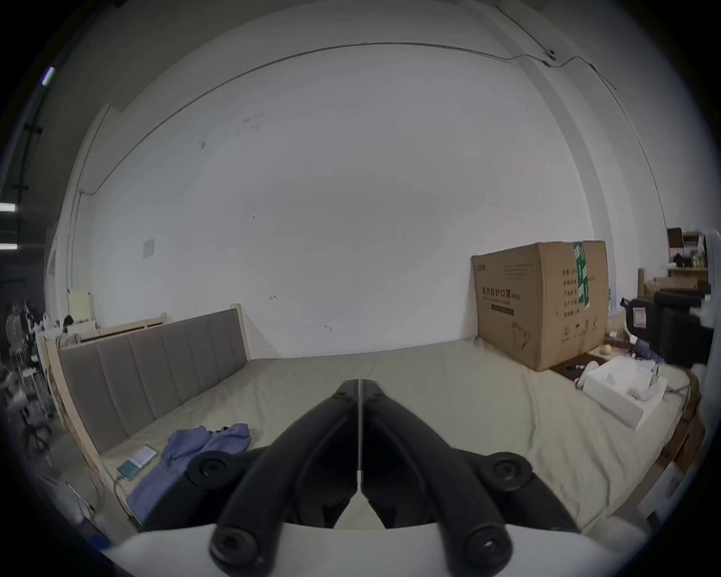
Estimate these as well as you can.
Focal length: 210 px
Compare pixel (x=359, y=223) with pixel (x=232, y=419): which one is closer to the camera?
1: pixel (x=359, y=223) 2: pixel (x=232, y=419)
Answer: 2
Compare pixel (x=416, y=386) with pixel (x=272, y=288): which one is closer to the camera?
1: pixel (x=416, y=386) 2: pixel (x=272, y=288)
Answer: 1
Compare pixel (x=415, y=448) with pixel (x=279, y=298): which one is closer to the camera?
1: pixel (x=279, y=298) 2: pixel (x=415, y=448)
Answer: 2
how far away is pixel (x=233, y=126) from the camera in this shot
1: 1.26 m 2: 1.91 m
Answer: 1
